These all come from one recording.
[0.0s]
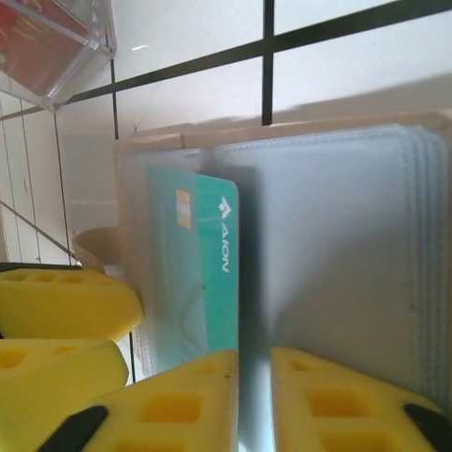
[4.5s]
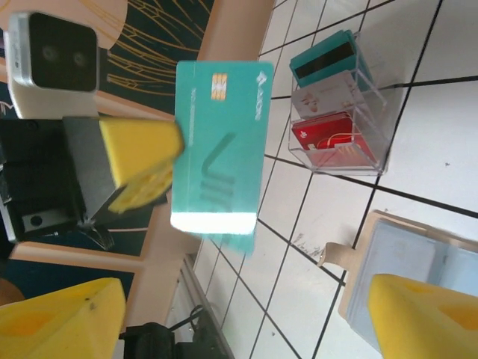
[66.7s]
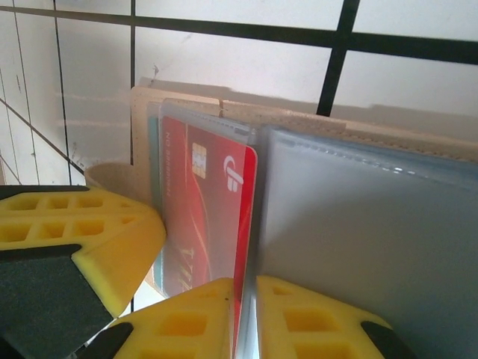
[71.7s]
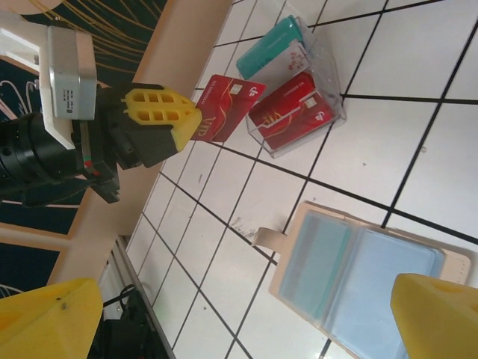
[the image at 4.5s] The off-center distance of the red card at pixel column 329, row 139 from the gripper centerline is 9.0 cm right.
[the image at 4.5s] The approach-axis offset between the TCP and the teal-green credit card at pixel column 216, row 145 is 6.5 cm.
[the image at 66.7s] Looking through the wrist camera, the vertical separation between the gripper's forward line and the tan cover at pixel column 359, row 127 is 5.3 cm up.
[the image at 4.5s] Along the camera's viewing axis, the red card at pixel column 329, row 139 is 30.2 cm out.
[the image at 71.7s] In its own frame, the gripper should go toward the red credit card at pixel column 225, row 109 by 1.5 cm left and 1.1 cm up.
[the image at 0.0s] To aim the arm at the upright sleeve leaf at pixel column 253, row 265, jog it 0.0 cm left and 2.3 cm up.
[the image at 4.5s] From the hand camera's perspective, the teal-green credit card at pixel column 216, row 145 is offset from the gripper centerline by 2.6 cm up.
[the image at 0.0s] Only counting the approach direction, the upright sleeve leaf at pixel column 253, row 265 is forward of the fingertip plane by 1.2 cm.
